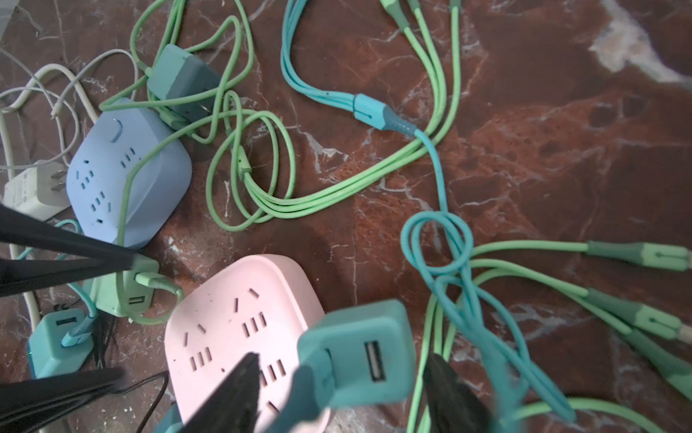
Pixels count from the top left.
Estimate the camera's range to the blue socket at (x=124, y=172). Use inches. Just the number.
7.4
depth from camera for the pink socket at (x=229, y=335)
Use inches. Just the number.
5.6
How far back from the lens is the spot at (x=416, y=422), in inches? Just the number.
5.3
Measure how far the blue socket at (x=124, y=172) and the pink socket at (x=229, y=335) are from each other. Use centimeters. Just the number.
14.7
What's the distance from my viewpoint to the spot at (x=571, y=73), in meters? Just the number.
0.135
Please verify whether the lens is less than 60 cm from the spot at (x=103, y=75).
yes
